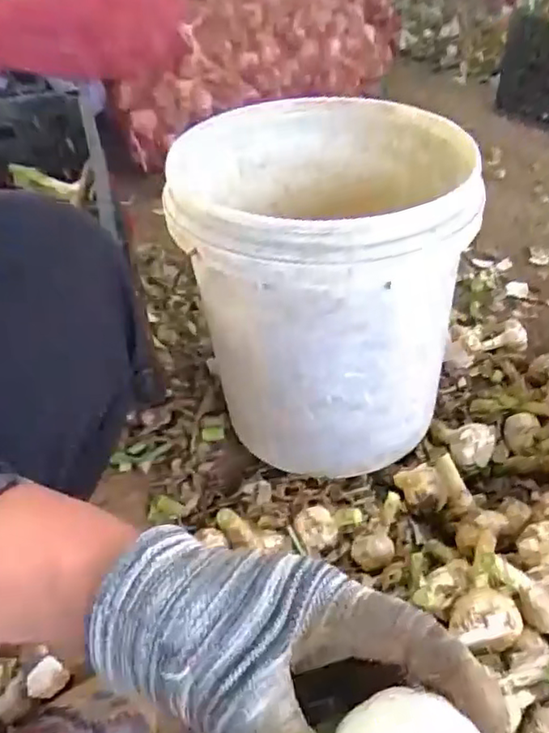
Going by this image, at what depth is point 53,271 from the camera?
37.2 cm

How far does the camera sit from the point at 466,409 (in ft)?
2.526

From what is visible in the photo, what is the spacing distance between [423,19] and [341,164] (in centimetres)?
160.3

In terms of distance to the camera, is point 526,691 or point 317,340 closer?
point 526,691

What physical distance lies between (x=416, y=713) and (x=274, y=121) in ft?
2.059

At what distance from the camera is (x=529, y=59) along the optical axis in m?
1.419

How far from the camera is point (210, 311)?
61.2 centimetres

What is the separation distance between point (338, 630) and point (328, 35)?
4.519 ft

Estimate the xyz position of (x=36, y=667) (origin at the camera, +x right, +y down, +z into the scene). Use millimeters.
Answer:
(-213, 275, 581)

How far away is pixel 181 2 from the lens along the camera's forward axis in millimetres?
1378

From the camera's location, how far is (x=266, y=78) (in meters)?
1.229

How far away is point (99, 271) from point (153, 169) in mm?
955

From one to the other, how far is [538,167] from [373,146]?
0.702 metres

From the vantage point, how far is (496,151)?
131.9 centimetres

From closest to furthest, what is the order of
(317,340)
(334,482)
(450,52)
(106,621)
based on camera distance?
(106,621) < (317,340) < (334,482) < (450,52)

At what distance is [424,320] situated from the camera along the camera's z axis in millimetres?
554

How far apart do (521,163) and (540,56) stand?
0.976ft

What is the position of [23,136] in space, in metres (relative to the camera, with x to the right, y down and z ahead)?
(-0.360, -0.335, 0.974)

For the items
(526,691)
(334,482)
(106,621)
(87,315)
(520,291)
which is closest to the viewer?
(106,621)

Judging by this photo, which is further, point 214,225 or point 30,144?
point 30,144

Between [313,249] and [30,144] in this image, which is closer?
[313,249]

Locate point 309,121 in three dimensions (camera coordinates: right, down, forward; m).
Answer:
(0.042, -0.271, 0.700)

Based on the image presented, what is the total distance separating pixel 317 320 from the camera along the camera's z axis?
0.538 meters
